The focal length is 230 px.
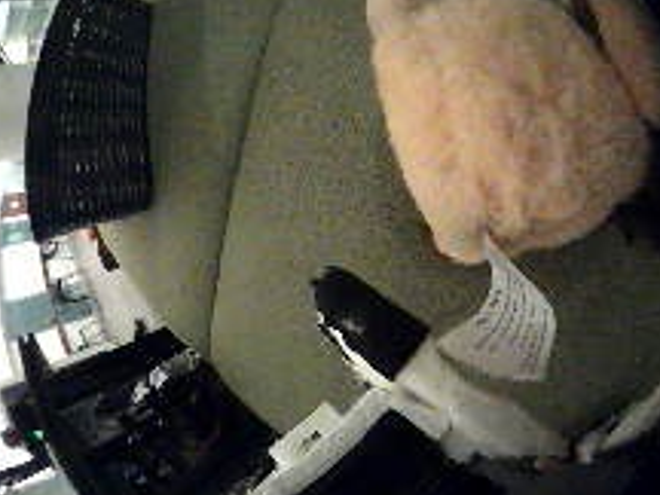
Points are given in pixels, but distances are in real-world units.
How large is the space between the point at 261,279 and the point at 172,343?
0.345 metres

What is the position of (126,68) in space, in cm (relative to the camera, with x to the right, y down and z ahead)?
(-22.9, -21.1, 15.1)

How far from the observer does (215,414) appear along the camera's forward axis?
482 millimetres

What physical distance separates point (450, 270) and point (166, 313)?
14.78 inches

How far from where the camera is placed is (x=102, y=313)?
267.1cm

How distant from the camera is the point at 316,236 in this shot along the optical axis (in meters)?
0.159

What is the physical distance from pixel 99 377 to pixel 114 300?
2.758m

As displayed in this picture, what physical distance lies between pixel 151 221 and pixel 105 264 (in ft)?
3.932

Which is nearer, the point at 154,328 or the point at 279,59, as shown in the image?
the point at 279,59

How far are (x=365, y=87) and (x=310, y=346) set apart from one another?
195 millimetres

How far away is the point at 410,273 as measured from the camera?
139 millimetres

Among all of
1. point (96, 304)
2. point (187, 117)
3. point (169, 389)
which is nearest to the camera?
point (187, 117)

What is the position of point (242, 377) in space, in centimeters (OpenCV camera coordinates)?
(-9.9, 16.0, 24.5)

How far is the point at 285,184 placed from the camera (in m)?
0.159

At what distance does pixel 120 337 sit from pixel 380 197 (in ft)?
12.579

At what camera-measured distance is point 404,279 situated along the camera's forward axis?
0.141 m

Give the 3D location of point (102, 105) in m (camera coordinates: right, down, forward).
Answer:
(-0.234, -0.150, 0.138)

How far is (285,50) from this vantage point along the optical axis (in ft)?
0.430

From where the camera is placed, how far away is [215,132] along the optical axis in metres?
0.173

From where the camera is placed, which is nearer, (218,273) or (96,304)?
(218,273)

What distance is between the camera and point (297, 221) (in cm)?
16.2

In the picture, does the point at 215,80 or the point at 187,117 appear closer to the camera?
the point at 215,80

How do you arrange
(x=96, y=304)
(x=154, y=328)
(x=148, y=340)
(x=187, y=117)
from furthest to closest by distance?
(x=96, y=304) → (x=154, y=328) → (x=148, y=340) → (x=187, y=117)
